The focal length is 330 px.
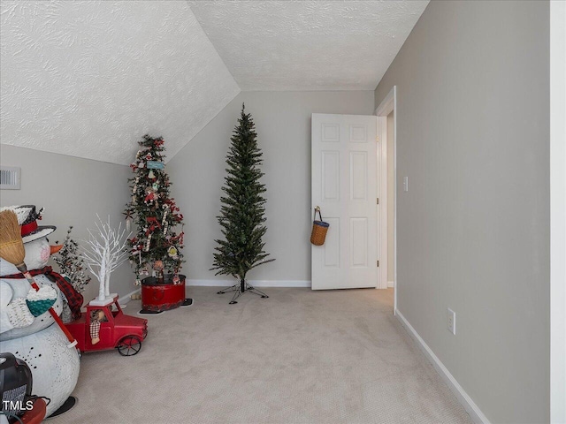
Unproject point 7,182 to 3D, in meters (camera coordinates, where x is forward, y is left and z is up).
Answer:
(2.12, 1.74, 0.19)

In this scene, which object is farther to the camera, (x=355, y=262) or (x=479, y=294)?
(x=355, y=262)

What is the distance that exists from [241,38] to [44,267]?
2.31m

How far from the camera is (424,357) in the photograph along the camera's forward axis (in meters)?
2.29

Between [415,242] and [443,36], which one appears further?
[415,242]

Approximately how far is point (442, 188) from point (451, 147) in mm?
265

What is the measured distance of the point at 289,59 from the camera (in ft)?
10.9

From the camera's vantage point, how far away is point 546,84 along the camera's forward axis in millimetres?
1155

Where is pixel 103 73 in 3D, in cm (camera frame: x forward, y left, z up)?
(226, 122, 94)

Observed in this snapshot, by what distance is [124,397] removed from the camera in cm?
182

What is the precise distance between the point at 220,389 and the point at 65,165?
2.10 m

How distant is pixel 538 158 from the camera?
47.3 inches

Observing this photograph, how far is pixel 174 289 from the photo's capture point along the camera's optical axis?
11.0 ft

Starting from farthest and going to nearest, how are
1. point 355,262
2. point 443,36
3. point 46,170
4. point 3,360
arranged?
point 355,262 > point 46,170 > point 443,36 > point 3,360

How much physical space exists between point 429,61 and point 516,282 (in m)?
1.66

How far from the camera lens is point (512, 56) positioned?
1.36 meters

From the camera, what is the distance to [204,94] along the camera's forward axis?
3641 millimetres

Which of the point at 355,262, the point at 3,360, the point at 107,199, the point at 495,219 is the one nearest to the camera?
the point at 3,360

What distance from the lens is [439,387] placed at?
6.30 feet

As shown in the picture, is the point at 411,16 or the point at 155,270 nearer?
the point at 411,16

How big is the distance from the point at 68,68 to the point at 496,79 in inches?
91.3

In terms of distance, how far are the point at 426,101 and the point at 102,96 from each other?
2.32m

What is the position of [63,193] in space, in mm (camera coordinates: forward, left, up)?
(2674, 1756, 152)
